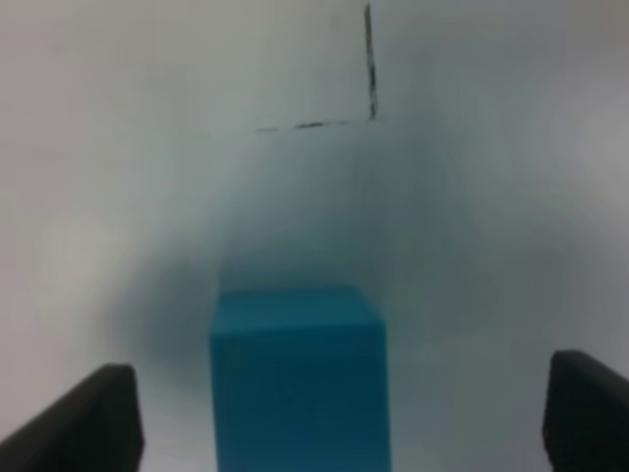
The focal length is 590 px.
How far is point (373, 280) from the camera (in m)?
0.156
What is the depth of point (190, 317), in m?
0.153
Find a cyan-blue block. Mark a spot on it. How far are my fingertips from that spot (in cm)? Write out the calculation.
Where the fingertips would meet: at (335, 391), depth: about 12.0 cm
Cyan-blue block: at (298, 356), depth: about 12.5 cm
Ahead = object depth - fingertip depth = 12.5 - 12.0 = 0.5 cm
Right of the fingertips: about -0.8 cm
Down from the fingertips: about -0.6 cm
Distance = sqrt(ahead^2 + right^2 + down^2) = sqrt(0.5^2 + (-0.8)^2 + (-0.6)^2) = 1.1 cm
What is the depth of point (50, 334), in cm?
14.9
